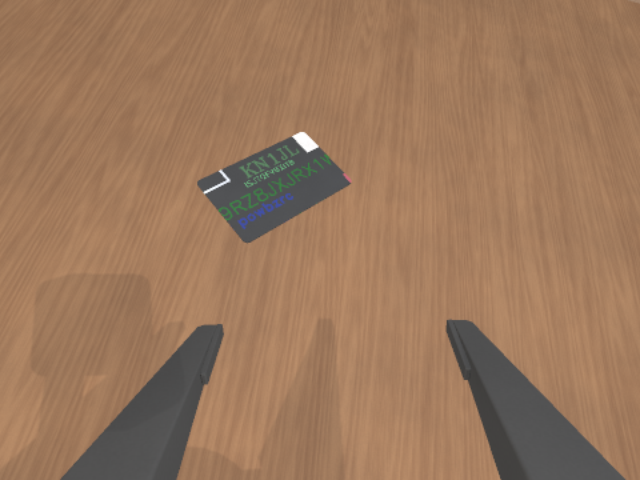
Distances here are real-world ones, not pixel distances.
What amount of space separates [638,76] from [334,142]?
0.334 meters

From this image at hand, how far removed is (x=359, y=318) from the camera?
0.821 ft

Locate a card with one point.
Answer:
[274,186]

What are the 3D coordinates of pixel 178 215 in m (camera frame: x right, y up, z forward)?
(-0.083, 0.014, 0.266)

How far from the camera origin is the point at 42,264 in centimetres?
23.8

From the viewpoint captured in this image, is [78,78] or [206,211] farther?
[78,78]

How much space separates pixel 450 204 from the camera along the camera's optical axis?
0.305 m

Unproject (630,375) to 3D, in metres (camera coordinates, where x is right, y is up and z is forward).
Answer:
(0.182, -0.080, 0.258)

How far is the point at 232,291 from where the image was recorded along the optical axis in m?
0.247

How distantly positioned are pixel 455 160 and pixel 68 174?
0.255m

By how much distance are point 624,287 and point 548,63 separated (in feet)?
0.765

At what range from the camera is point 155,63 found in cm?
32.9

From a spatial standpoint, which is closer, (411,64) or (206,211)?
(206,211)

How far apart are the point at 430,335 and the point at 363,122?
0.166m

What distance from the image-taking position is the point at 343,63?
0.365 meters

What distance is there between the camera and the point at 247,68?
342mm

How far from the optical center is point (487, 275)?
279 mm
